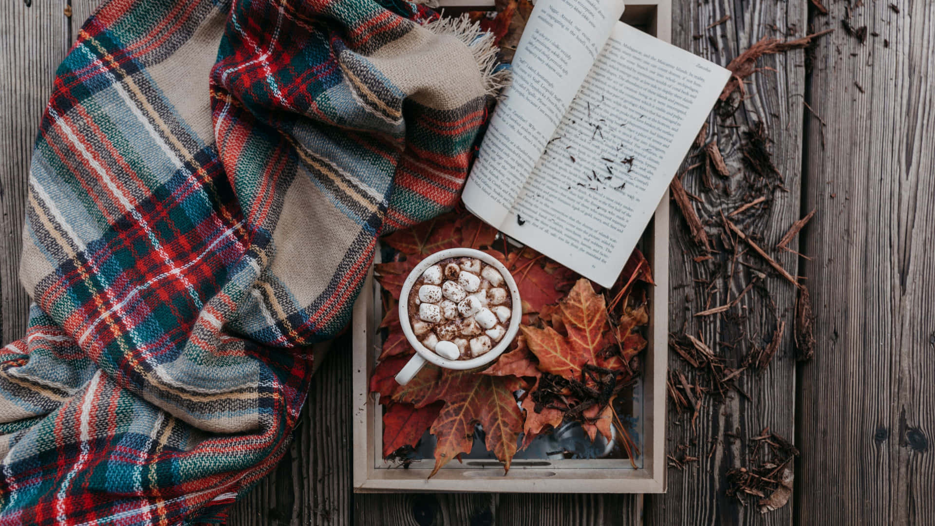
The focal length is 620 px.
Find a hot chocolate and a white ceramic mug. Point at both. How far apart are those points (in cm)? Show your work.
Hot chocolate: at (460, 308), depth ≈ 46.4 cm
White ceramic mug: at (427, 352), depth ≈ 46.0 cm
Offset across the image ≈ 4.1 cm
Depth offset = 46.4 − 46.0 = 0.4 cm
Distance = √(offset across the image² + depth offset²) = √(4.1² + 0.4²) = 4.1 cm
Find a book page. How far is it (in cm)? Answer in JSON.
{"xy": [614, 154], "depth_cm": 52.2}
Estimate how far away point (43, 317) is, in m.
0.50
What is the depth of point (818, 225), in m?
0.56
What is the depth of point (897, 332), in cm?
55.9
